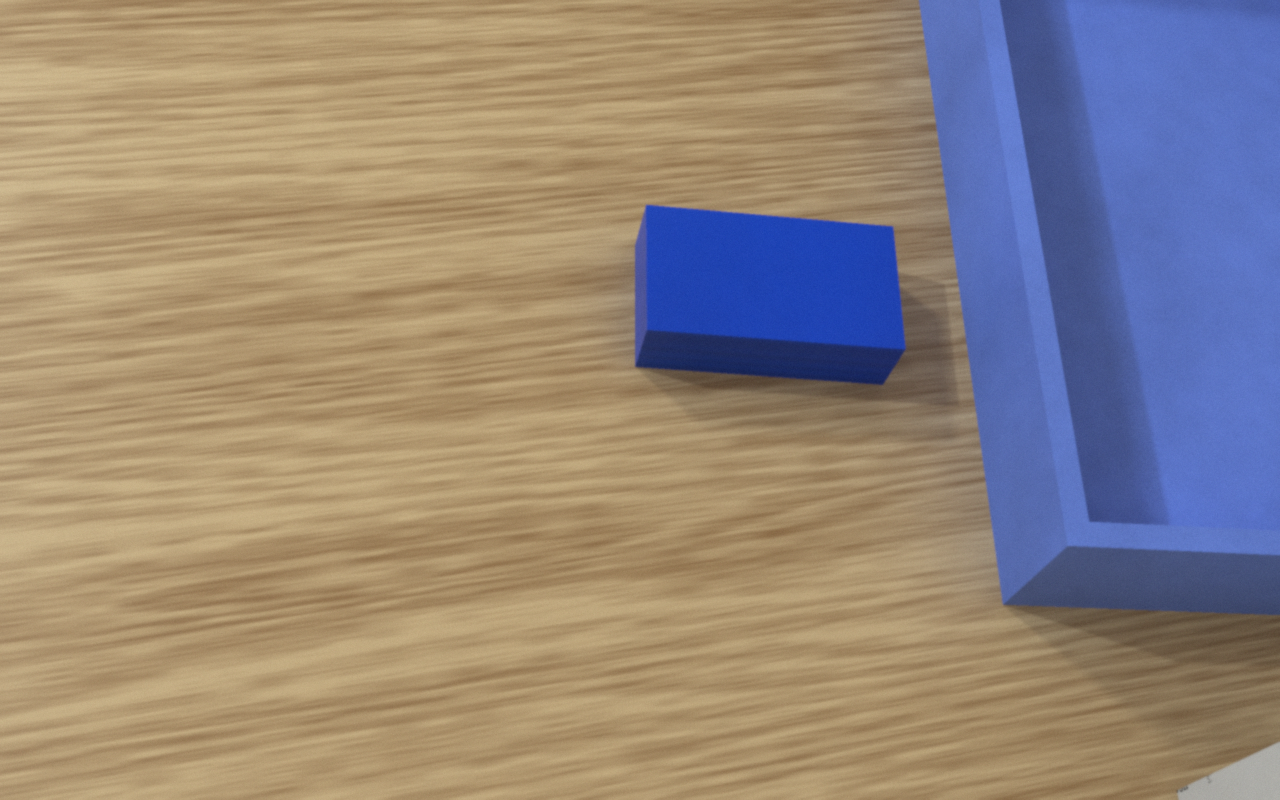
the block near <766, 296> camera range: 41.4 cm
the spot at <1271, 258> to the block near <766, 296> dist: 18.0 cm
the spot at <1095, 238> vs the spot at <78, 448> depth delta: 8.2 cm
the spot at <1271, 258> range from camera: 47.3 cm
the spot at <955, 238> observed depth: 45.8 cm
